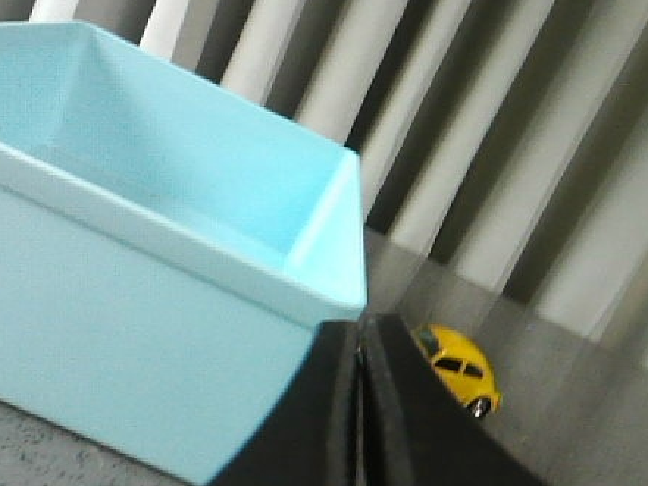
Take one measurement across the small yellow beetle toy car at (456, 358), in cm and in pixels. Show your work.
Real span ≈ 7.3 cm
Edge pixels: (429, 324), (496, 408)
Span in pixels = √((496 - 429)² + (408 - 324)²) = 107 px
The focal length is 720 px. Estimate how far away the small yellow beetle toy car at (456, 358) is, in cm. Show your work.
Distance = focal length × real span / span in pixels = 720 × 7.3 / 107 = 49.1 cm
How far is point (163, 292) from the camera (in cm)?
28.0
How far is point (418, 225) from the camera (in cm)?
81.9
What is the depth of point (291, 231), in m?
0.592
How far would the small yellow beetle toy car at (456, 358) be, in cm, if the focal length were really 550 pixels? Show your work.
Distance = focal length × real span / span in pixels = 550 × 7.3 / 107 = 37.5 cm
